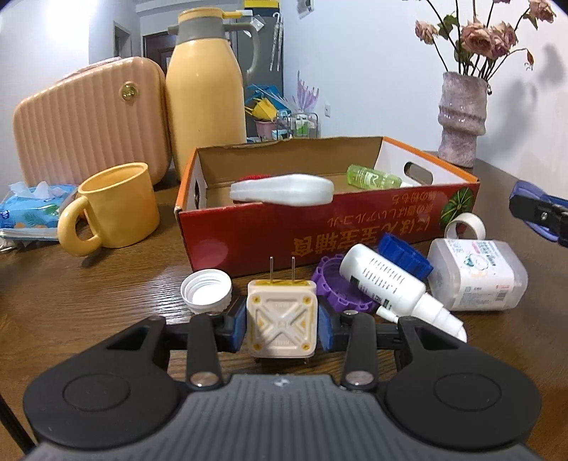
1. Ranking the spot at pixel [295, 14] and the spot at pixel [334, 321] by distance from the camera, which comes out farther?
The spot at pixel [295, 14].
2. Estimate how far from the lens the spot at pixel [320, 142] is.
41.4 cm.
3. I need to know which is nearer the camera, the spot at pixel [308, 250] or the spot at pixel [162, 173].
The spot at pixel [308, 250].
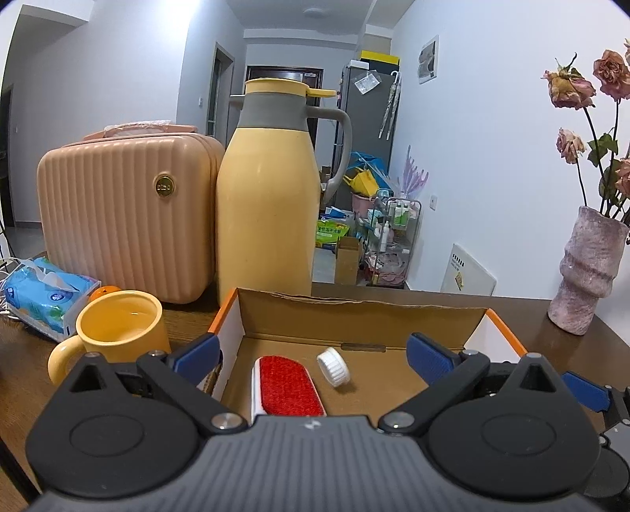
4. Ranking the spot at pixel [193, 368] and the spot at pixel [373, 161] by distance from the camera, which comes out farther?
The spot at pixel [373, 161].
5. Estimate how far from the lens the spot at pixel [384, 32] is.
264.2 cm.
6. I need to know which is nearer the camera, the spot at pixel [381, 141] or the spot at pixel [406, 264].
The spot at pixel [406, 264].
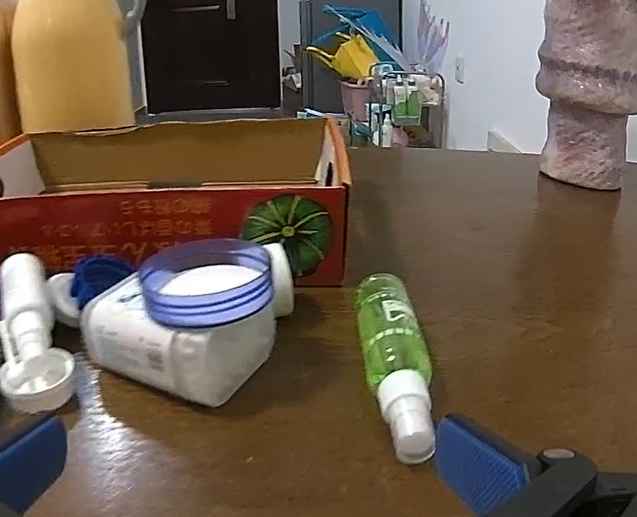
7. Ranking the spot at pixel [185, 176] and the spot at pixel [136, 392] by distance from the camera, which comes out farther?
The spot at pixel [185, 176].
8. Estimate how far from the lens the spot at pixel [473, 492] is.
11.2 cm.
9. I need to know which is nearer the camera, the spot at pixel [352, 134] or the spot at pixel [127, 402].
The spot at pixel [127, 402].
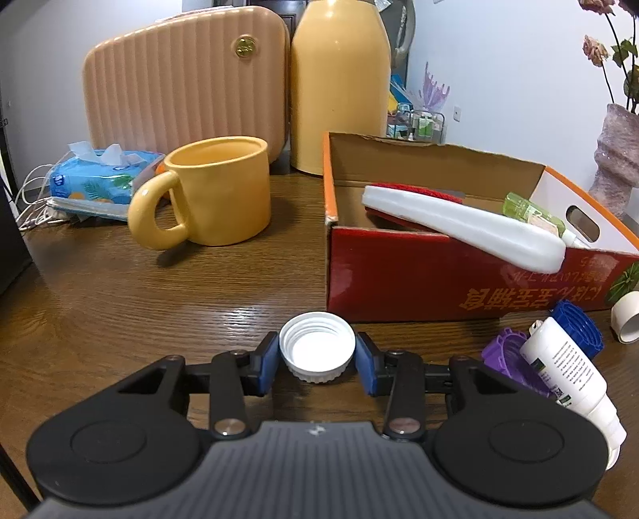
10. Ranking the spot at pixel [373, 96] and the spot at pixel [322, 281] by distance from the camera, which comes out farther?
The spot at pixel [373, 96].
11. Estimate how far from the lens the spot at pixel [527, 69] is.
81.4 cm.
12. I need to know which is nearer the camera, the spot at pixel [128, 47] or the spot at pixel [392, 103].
The spot at pixel [128, 47].
